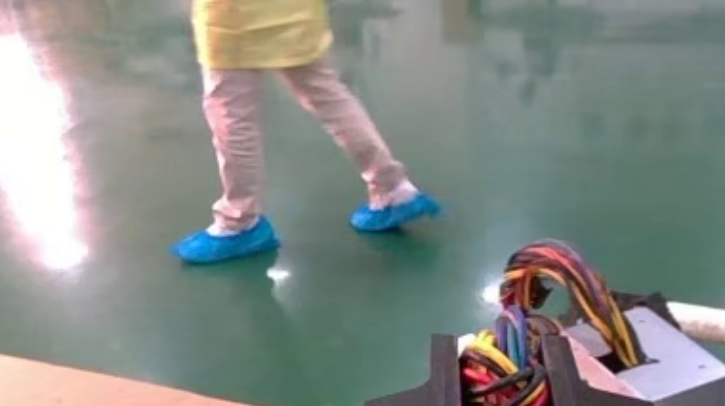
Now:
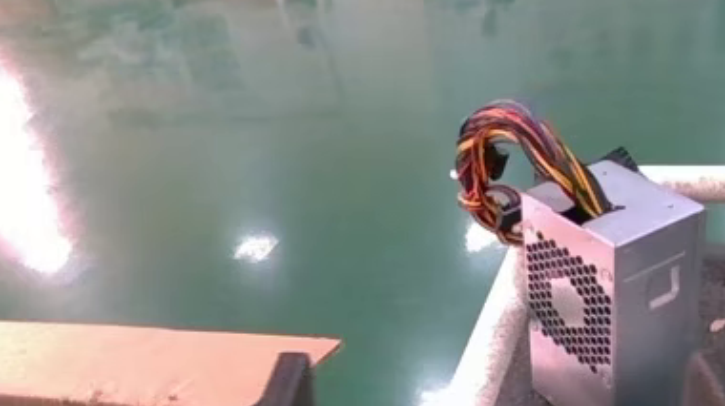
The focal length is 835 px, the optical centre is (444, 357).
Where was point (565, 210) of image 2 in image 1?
[602, 356]
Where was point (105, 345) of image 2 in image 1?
[139, 404]
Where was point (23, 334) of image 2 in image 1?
[59, 378]
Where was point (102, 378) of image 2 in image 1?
out of view
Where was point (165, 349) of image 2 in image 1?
out of view
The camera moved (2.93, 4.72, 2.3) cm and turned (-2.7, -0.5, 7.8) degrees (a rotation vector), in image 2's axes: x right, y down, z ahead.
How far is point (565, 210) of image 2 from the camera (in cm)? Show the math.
Same point in image 1: (602, 356)
Lens distortion: small
With the camera's turn undone = (602, 356) rotated by (2.7, 0.5, -7.8) degrees = (606, 295)
Parallax in y = 295 - 210 = 85 px
Pixels from centre = 295 - 357 = -62 px
Depth = (focal length * move down - pixels from centre * move ahead) / parallax = (835 * 4.72 - (-62) * 2.3) / 85 = (3941.2 - (-142.6)) / 85 = 4083.8 / 85 = 48.0 cm
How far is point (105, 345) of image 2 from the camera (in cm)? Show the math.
Same point in image 1: (139, 404)
Lens distortion: small
With the camera's turn undone = (139, 404) rotated by (2.7, 0.5, -7.8) degrees = (154, 405)
Parallax in y = 405 - 345 = 60 px
Pixels from centre = 405 - 357 = 48 px
Depth = (focal length * move down - pixels from centre * move ahead) / parallax = (835 * 4.72 - 48 * 2.3) / 60 = (3941.2 - 110.4) / 60 = 3830.8 / 60 = 63.8 cm
